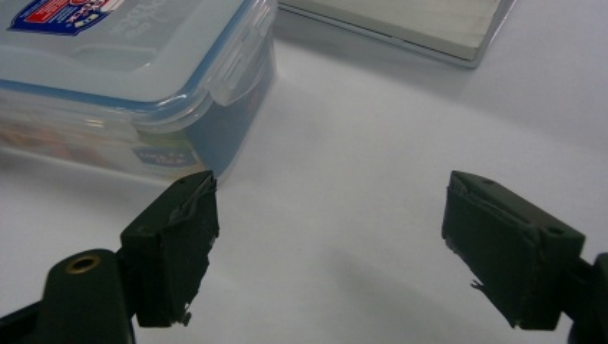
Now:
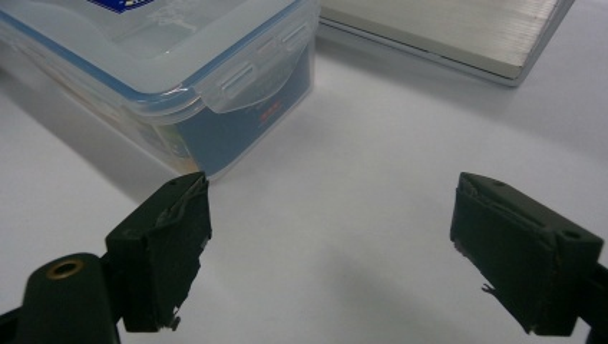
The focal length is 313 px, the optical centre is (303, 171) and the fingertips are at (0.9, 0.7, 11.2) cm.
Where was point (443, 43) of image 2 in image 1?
[405, 28]
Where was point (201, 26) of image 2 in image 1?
[173, 30]
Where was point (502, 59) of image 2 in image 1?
[460, 41]
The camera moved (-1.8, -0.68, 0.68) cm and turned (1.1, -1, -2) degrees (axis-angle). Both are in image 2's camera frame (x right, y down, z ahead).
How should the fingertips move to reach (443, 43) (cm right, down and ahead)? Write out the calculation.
In image 1: (405, 28)
Lens distortion: small
With the camera's turn undone = (405, 28) rotated by (-1.1, 1, 2) degrees = (415, 38)
Shift in x = 415 − 443 = -28 px
Pixels from centre = 415 − 303 = 112 px
Depth = (focal length × move right − pixels from centre × move ahead) / shift = (313 × (-1.8) − 112 × 0.68) / (-28) = (-563.4 − 76.16) / (-28) = -639.56 / (-28) = 22.8 cm
Right of the camera = (x − centre x) × depth / focal length = (443 − 303) × 22.8 / 313 = 10.2 cm
Down from the camera = (y − centre y) × depth / focal length = (43 − 171) × 22.8 / 313 = -9.3 cm
Offset = (right, down, depth) − fingertips = (10.2, -9.3, 22.8) − (0.9, 0.7, 11.2) = (9.3, -10.0, 11.6) cm
Between the fingers? no
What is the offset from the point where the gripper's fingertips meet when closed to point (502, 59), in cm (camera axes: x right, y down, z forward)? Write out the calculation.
In image 1: (460, 41)
Lens distortion: small
With the camera's turn undone = (460, 41) rotated by (-1.1, 1, 2) degrees = (470, 52)
Shift in x = 470 − 502 = -32 px
Pixels from centre = 470 − 303 = 167 px
Depth = (focal length × move right − pixels from centre × move ahead) / shift = (313 × (-1.8) − 167 × 0.68) / (-32) = (-563.4 − 113.56) / (-32) = -676.96 / (-32) = 21.2 cm
Right of the camera ≈ 13.6 cm
Down from the camera ≈ -7.7 cm
Offset = (right, down, depth) − fingertips = (13.6, -7.7, 21.2) − (0.9, 0.7, 11.2) = (12.7, -8.4, 10.0) cm
Between the fingers? no
